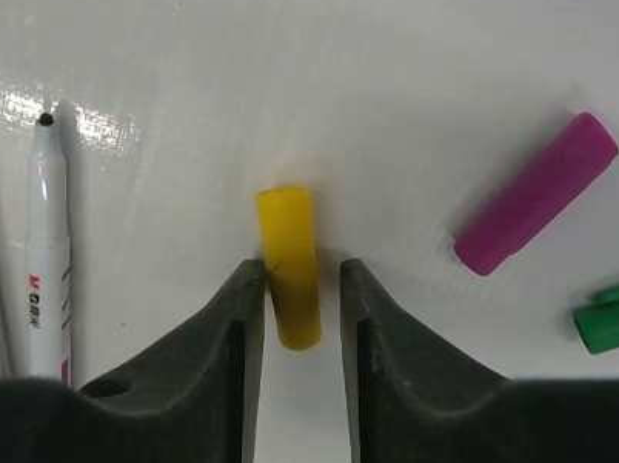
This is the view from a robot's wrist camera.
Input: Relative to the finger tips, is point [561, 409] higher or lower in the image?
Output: In the image, point [561, 409] appears lower than the finger tips.
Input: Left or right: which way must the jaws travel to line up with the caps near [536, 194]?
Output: Right, that's it.
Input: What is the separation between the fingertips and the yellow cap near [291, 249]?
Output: Estimated at 1.3cm.
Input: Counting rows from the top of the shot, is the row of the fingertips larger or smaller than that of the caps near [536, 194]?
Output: The row number is larger for the fingertips.
